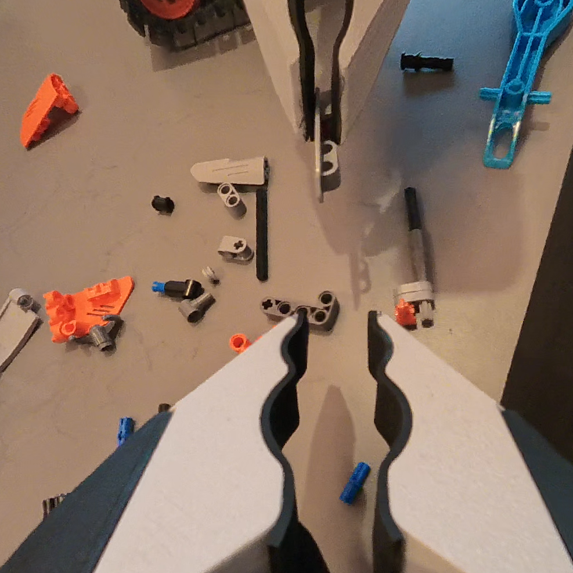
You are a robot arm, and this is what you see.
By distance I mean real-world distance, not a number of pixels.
<question>What distance separates pixel (479, 413) from pixel (159, 432)?</question>
<answer>0.06 metres</answer>
<question>How far back from the lens is pixel (534, 298)?</question>
<answer>0.16 metres</answer>
<question>Pixel (76, 97) nearer to the lens than pixel (316, 127)? (Y/N)</question>
<answer>N</answer>
<question>please estimate depth for pixel (159, 432)</question>
<answer>0.09 metres</answer>
<question>camera distance: pixel (479, 413) less than pixel (271, 178)? (Y/N)</question>
<answer>Y</answer>
